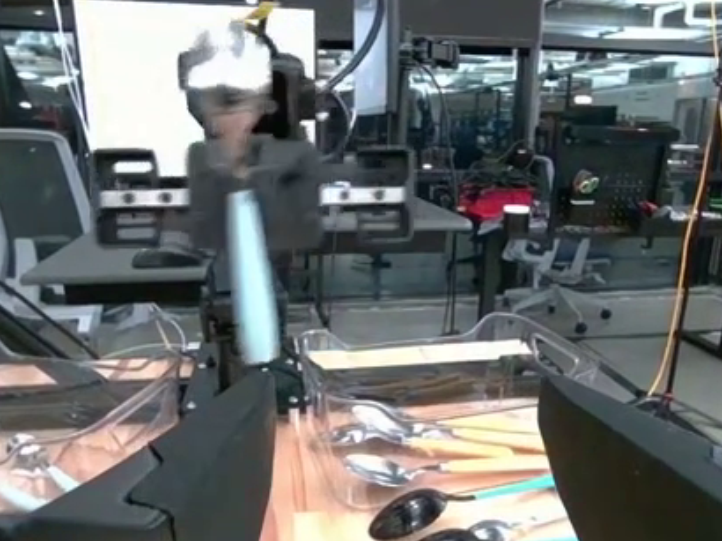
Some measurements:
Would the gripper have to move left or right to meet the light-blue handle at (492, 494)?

right

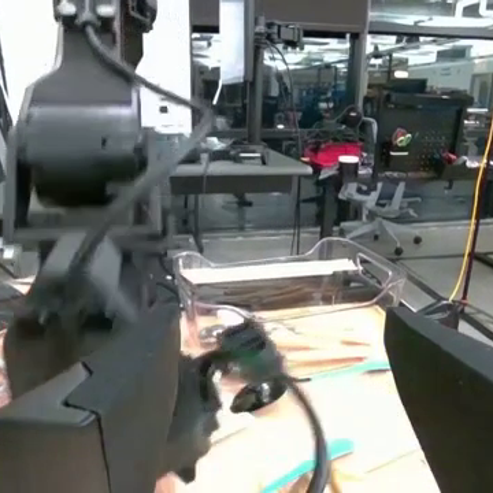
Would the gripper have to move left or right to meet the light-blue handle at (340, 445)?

right

